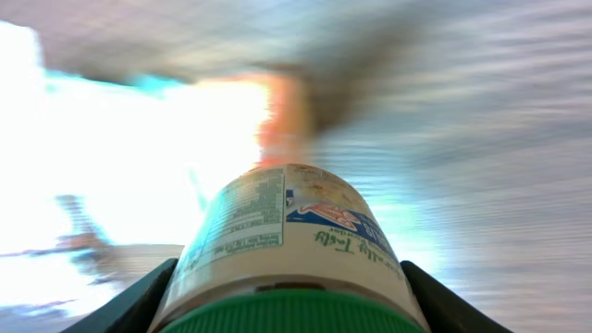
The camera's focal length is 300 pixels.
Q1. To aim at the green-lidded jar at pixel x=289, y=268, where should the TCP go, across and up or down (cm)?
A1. Move 0.1 centimetres left and 2.5 centimetres up to align with the green-lidded jar at pixel x=289, y=268.

